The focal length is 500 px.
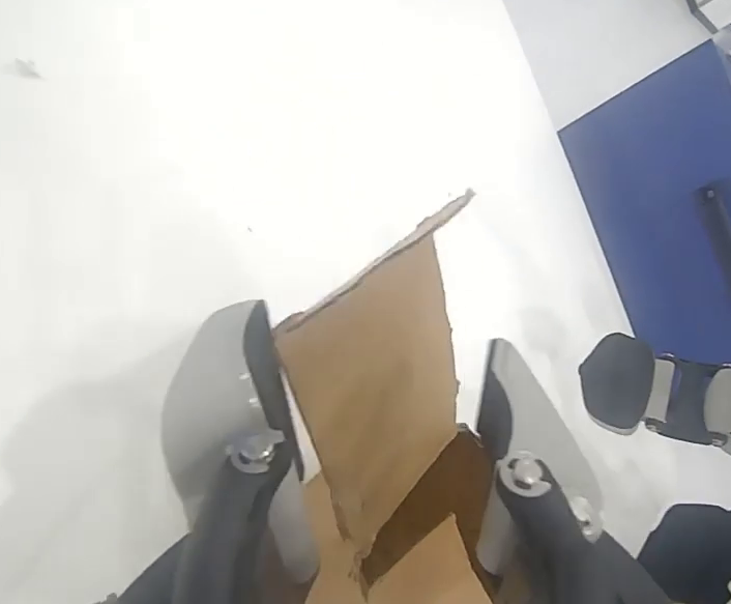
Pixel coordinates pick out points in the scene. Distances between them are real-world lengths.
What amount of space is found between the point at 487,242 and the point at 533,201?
0.101 meters

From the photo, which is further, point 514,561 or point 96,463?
point 96,463

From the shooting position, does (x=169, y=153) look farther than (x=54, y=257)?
Yes

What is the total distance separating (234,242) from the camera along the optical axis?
0.800ft

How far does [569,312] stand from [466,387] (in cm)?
17.5

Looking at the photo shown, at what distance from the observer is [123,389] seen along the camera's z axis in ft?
0.632

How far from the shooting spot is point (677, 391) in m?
0.266

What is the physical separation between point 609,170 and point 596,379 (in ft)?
1.164

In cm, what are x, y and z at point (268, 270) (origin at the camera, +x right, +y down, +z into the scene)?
(-4.8, -1.5, 25.1)

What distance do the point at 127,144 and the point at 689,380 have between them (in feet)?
1.020

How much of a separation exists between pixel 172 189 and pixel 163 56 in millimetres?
71

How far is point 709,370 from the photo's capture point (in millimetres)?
263

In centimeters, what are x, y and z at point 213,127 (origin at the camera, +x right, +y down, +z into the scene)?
(-7.5, -8.6, 25.8)

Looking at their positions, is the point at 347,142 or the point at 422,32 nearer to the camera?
the point at 347,142

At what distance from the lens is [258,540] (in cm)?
7.8

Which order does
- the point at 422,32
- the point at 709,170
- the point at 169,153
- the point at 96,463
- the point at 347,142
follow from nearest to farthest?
the point at 96,463
the point at 169,153
the point at 347,142
the point at 422,32
the point at 709,170

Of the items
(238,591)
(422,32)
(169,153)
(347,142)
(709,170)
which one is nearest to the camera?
(238,591)

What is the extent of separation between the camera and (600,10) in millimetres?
3117

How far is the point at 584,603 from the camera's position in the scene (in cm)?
6.3

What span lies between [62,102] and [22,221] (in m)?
0.057

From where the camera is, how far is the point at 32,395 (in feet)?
0.570

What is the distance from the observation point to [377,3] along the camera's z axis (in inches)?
15.12

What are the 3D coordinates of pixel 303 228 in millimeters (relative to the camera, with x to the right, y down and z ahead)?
(-33, -39, 274)
